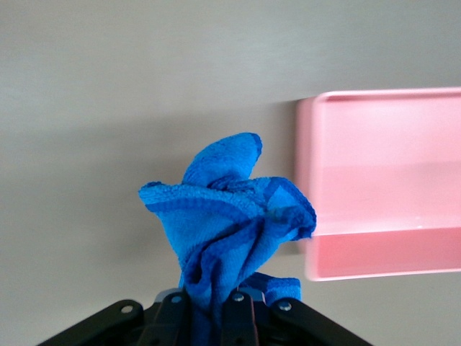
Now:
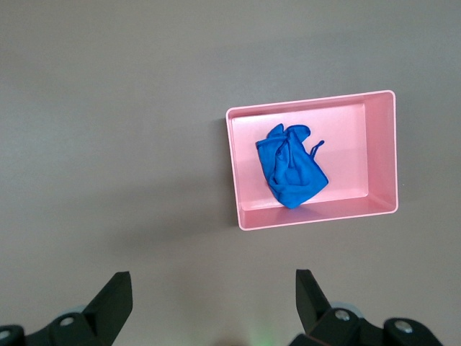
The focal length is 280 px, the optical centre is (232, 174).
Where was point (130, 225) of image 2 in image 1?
[129, 249]
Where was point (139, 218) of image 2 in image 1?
[143, 241]
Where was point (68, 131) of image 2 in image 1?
[30, 102]
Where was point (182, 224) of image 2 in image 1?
hidden
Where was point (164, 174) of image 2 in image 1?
hidden
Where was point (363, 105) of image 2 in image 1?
out of view
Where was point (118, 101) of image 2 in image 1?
[116, 58]
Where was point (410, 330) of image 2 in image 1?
on the gripper
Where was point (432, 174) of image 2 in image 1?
out of view
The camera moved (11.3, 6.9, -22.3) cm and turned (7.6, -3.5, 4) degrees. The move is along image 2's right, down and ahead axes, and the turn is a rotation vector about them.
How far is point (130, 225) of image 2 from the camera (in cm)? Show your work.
Same point in image 1: (129, 249)
Lens distortion: small
With the camera's turn undone = (129, 249) rotated by (-7.6, 3.5, -4) degrees = (151, 295)
Disparity in y = 295 − 225 = 70 px
Pixels from centre = 295 − 174 = 121 px
Depth = (focal length × move down − pixels from centre × move ahead) ÷ disparity = (280 × 6.9 − 121 × (-22.3)) ÷ 70 = (1932 − (-2698.3)) ÷ 70 = 4630.3 ÷ 70 = 66.1 cm
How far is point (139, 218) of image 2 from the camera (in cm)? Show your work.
Same point in image 1: (143, 241)
Lens distortion: small
With the camera's turn undone = (143, 241) rotated by (-7.6, 3.5, -4) degrees = (164, 286)
Disparity in y = 286 − 218 = 68 px
Pixels from centre = 286 − 174 = 112 px
Depth = (focal length × move down − pixels from centre × move ahead) ÷ disparity = (280 × 6.9 − 112 × (-22.3)) ÷ 68 = (1932 − (-2497.6)) ÷ 68 = 4429.6 ÷ 68 = 65.1 cm
